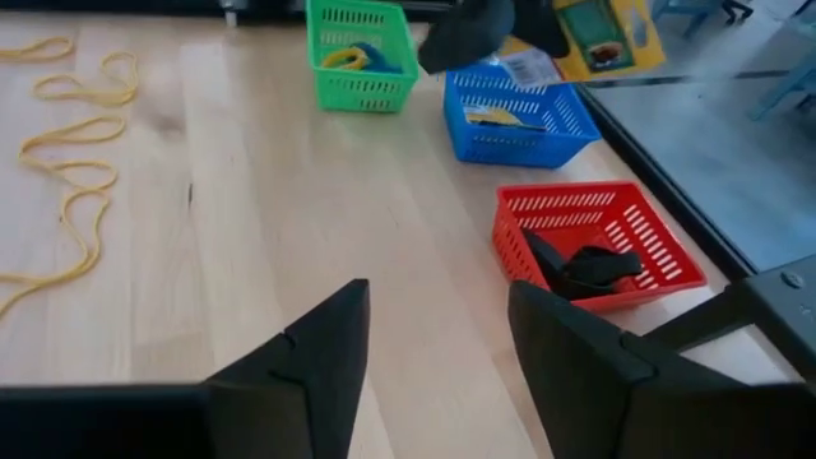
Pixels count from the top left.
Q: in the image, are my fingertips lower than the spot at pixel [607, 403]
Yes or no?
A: no
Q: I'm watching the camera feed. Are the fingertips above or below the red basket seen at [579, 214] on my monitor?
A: below
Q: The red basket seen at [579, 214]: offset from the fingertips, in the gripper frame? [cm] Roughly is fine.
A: 16 right / 7 down / 28 forward
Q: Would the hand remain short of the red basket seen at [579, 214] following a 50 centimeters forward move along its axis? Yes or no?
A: no
